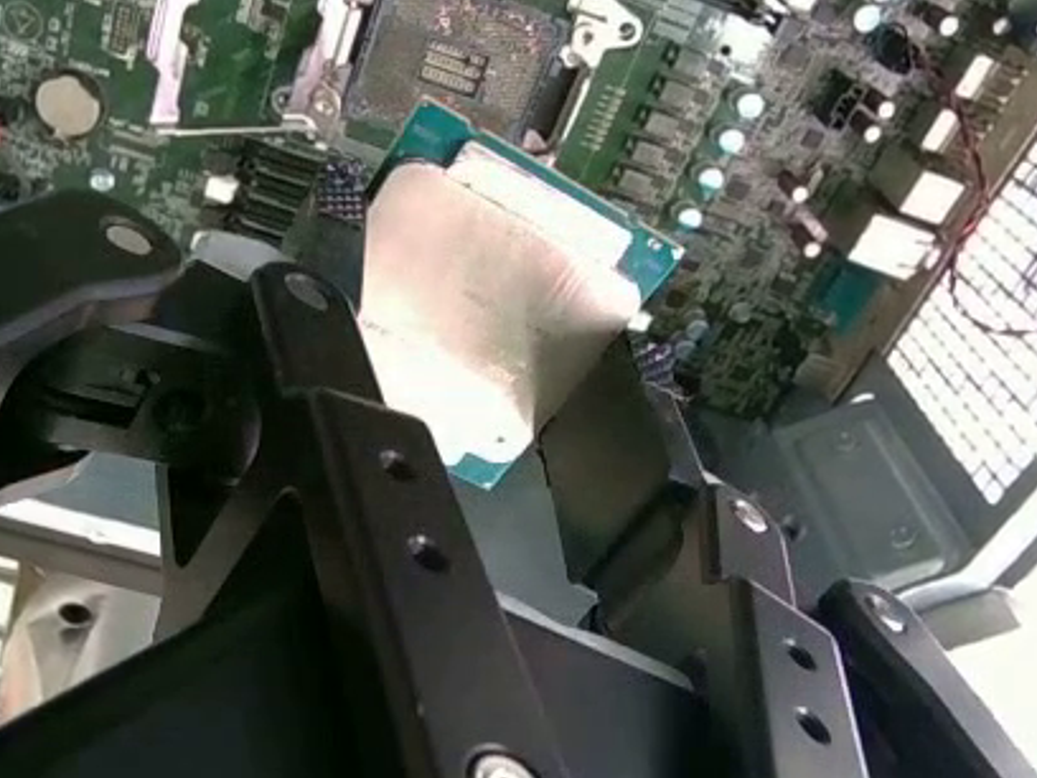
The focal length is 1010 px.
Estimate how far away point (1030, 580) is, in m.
0.251
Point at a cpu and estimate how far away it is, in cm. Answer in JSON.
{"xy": [484, 306], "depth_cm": 14.7}
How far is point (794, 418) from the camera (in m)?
0.351
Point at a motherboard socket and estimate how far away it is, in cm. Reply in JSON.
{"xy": [463, 36], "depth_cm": 31.0}
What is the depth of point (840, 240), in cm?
33.0
